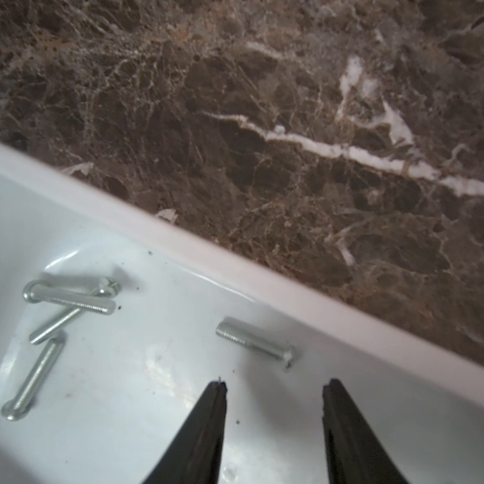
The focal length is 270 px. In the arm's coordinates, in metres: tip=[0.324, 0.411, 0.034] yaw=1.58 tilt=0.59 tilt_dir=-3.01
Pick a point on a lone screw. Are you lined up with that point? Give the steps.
Lone screw: at (257, 342)
Where the gripper would land: (274, 381)
Offset right in the image ≈ -0.008 m
Offset up in the image ≈ 0.014 m
Image right, in the arm's axes = (cos(yaw), sin(yaw)) = (cos(1.58), sin(1.58)) = (-0.009, 1.000)
Image up, in the arm's axes = (-sin(yaw), cos(yaw)) = (-1.000, -0.009)
Move = offset right · image right + offset up · image up = -0.008 · (-0.009, 1.000) + 0.014 · (-1.000, -0.009) = (-0.014, -0.008) m
New position = tip + move = (0.324, 0.411) + (-0.014, -0.008) = (0.310, 0.403) m
Distance to move = √((-0.014)² + (-0.008)²) = 0.016 m
Lined up (within 0.02 m)? 0.016 < 0.02, so yes
